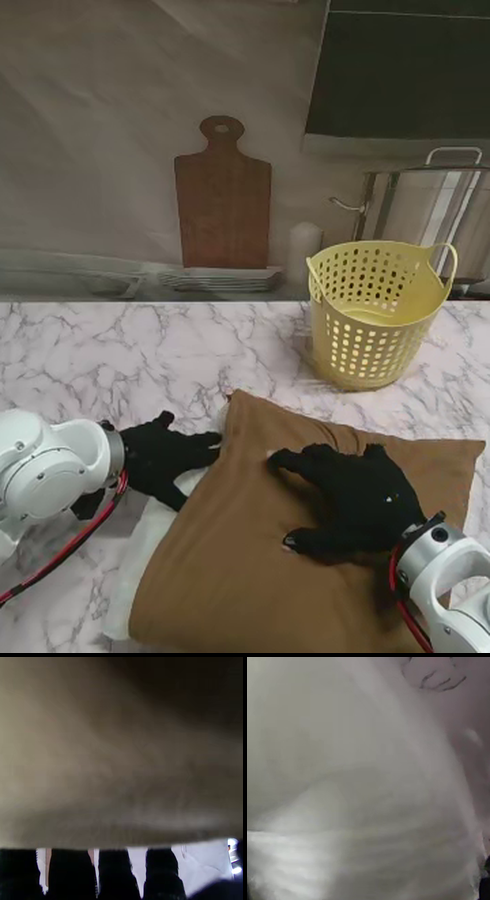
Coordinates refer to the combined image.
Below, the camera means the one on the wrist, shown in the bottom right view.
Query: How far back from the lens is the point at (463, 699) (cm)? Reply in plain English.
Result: The depth of the point at (463, 699) is 13.6cm.
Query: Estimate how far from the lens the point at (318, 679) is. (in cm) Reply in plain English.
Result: The point at (318, 679) lies at roughly 11.7cm from the camera.
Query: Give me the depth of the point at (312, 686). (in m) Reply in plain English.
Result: In camera coordinates, the point at (312, 686) has a depth of 0.118m.
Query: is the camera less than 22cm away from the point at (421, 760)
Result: yes
